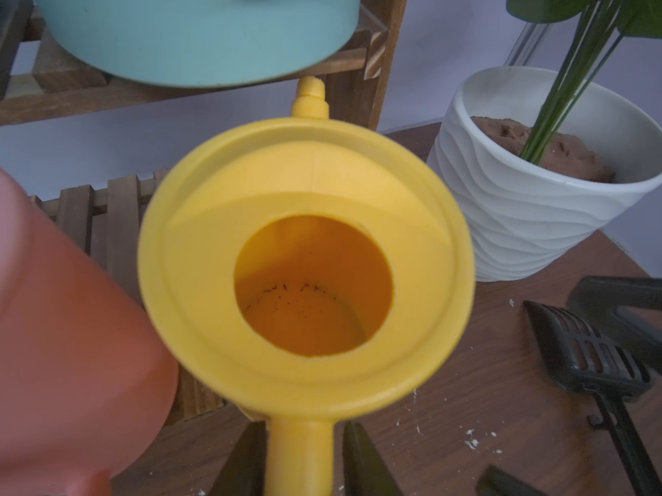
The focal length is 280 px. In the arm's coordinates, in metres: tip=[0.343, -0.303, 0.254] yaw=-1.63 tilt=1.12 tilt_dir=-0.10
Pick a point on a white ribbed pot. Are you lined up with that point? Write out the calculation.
White ribbed pot: pixel (531, 211)
Spot straight below the gripper: (281, 459)
Gap right in the picture ~ 0.222 m
Gap up in the picture ~ 0.173 m
Picture right, in the arm's axes = (cos(yaw), sin(yaw)) = (cos(-1.63), sin(-1.63)) = (-0.059, -0.998)
Picture up, in the arm's axes = (-sin(yaw), cos(yaw)) = (0.998, -0.059)
Move = gap right * picture right + gap up * picture up = 0.222 * (-0.059, -0.998) + 0.173 * (0.998, -0.059) = (0.160, -0.232) m
Goal = tip + move = (0.343, -0.303) + (0.160, -0.232) = (0.503, -0.535) m
Distance to move = sqrt(0.160**2 + (-0.232)**2) = 0.282 m
Lined up (within 0.02 m)? 0.282 >= 0.02, so no
